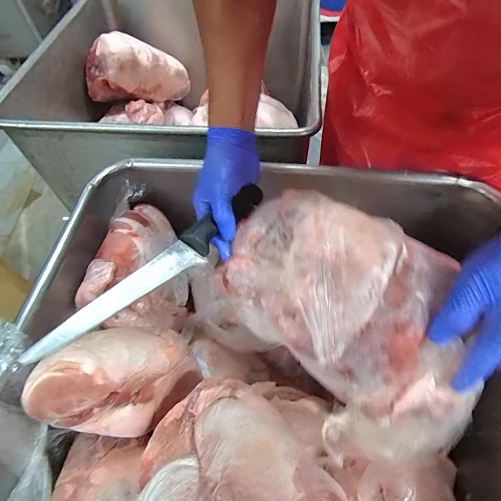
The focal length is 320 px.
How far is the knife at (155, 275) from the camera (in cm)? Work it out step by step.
Opposite edges: (26, 365), (259, 189)
Physical span across the view ≈ 33.5 cm
Apparent span = sqrt((259 - 26)^2 + (365 - 189)^2) = 292 px
Distance = focal length * physical span / apparent span = 320 * 33.5 / 292 = 36.7 cm
